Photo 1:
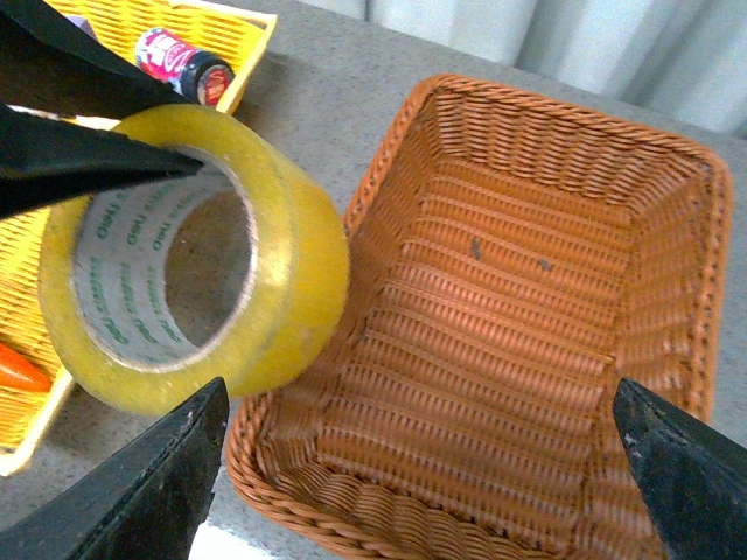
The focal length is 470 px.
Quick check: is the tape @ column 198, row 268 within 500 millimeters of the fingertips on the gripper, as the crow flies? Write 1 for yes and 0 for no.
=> 1
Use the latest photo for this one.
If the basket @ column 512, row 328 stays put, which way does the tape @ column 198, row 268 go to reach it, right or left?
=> right
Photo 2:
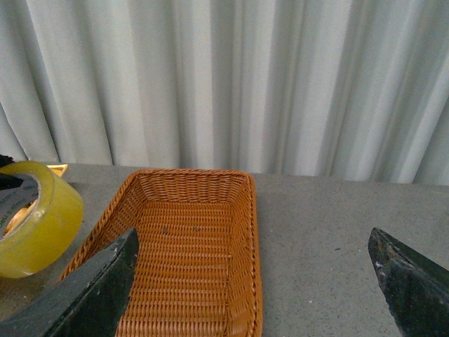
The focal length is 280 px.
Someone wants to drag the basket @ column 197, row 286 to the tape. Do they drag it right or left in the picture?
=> left
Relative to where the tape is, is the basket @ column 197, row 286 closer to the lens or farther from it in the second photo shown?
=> farther
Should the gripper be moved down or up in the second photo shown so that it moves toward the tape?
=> down
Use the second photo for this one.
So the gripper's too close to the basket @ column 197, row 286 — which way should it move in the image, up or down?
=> up
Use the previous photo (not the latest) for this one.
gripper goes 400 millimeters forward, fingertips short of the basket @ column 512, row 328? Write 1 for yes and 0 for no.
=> 0
